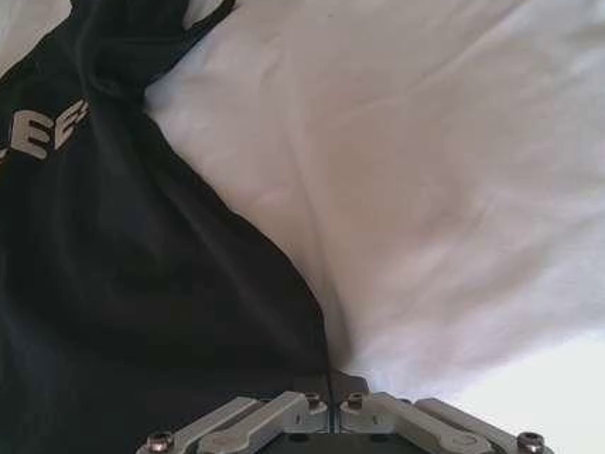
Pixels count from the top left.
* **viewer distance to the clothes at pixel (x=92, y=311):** 322 millimetres
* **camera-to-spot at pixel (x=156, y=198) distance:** 340 millimetres
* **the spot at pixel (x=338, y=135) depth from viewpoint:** 301 millimetres
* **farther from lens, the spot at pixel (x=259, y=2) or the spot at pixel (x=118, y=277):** the spot at pixel (x=259, y=2)
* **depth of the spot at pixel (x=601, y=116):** 222 millimetres
